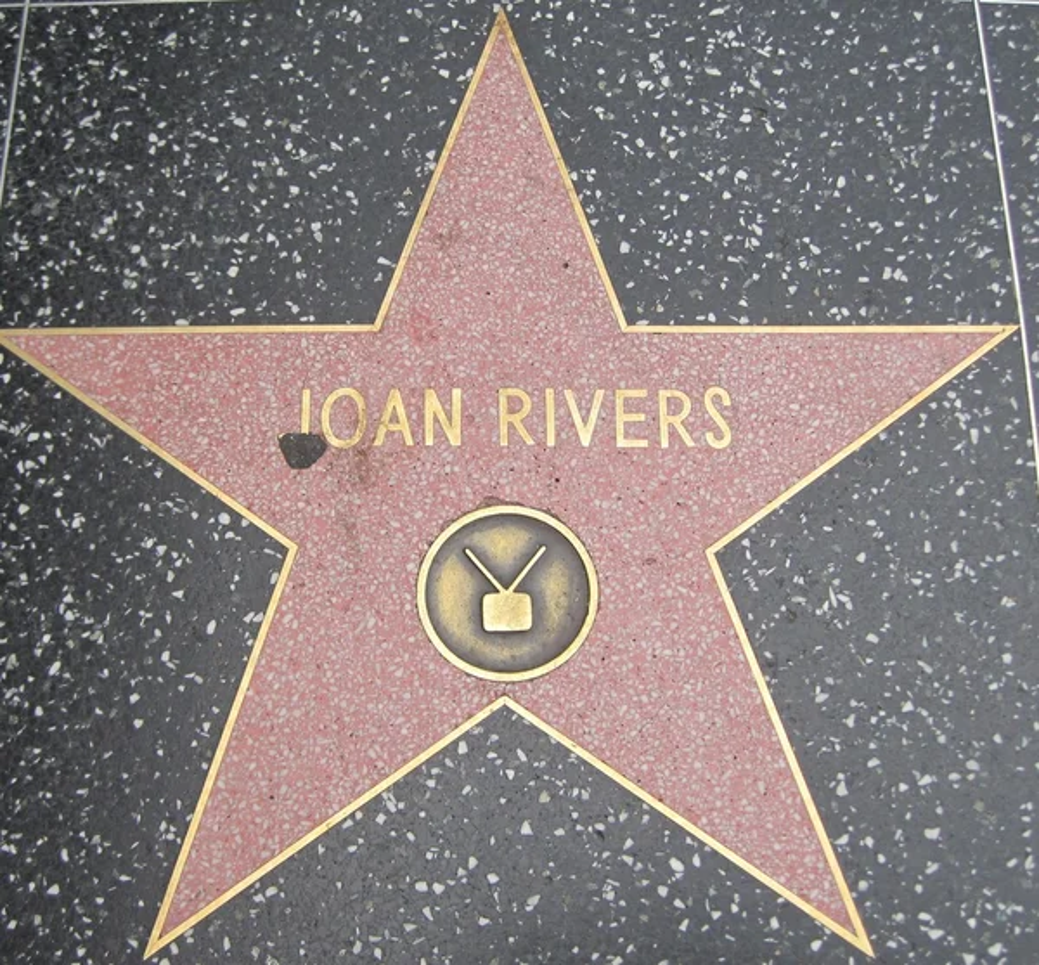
From where the picture was taken, the bronze circular emblem at column 508, row 593 is about 120 cm away.
The brass letter at column 717, row 416 appears at a camera distance of 124 cm.
In camera coordinates, the tv set icon at column 506, row 600 has a depth of 120 cm.
As the crow flies, the bronze circular emblem at column 508, row 593 to the pink terrazzo inlay at column 400, row 499 is 12 cm.
